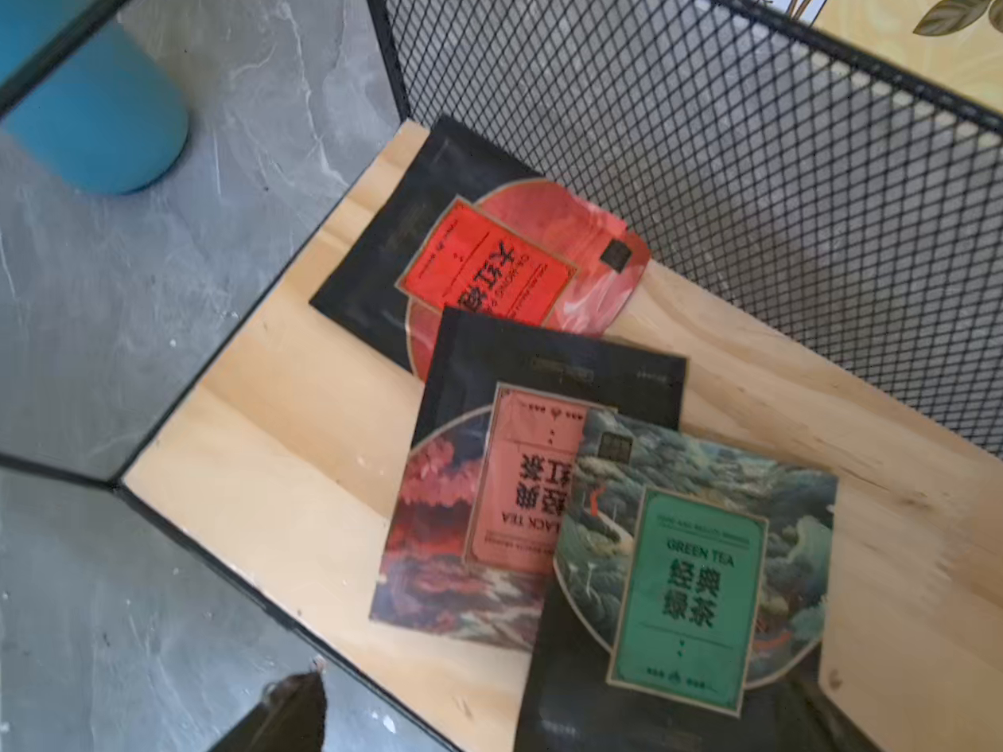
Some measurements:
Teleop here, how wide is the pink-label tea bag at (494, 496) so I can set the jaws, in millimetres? 27 millimetres
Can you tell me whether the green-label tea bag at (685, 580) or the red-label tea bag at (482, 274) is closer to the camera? the green-label tea bag
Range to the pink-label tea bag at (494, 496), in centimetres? 15.8 centimetres
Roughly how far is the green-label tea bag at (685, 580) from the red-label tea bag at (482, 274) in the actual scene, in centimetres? 10.8 centimetres
